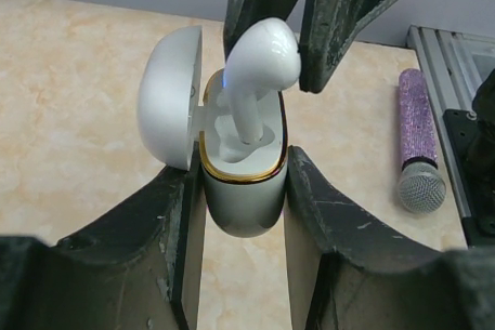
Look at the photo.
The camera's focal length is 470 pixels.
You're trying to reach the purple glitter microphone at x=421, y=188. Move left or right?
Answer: Right.
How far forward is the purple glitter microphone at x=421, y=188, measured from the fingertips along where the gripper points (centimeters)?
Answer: About 17.2 cm.
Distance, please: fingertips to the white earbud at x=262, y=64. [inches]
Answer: About 2.4 in.
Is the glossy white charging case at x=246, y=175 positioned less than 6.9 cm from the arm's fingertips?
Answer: Yes.
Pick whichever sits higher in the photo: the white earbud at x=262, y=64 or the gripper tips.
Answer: The white earbud at x=262, y=64.
